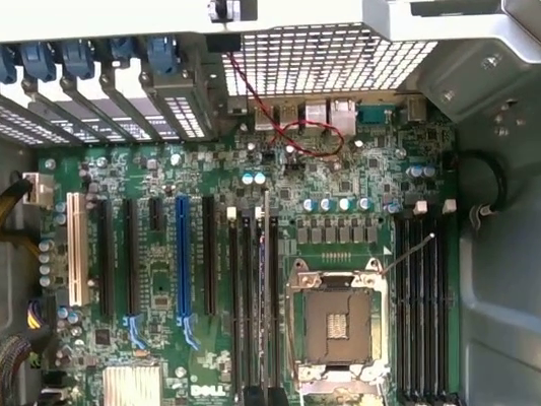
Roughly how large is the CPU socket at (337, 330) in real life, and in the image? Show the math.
Actual size ≈ 8.3 cm
Endpoints: (337, 271), (337, 382)
Apparent size = 382 - 271 = 111 px
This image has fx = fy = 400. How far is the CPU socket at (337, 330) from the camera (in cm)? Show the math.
Distance = focal length · actual size / apparent size = 400 · 8.3 / 111 = 29.9 cm
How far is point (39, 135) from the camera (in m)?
0.281
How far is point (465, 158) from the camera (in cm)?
28.4
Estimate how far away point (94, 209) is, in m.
0.309
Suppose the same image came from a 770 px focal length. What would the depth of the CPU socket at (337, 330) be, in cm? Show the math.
Distance = focal length · actual size / apparent size = 770 · 8.3 / 111 = 57.6 cm
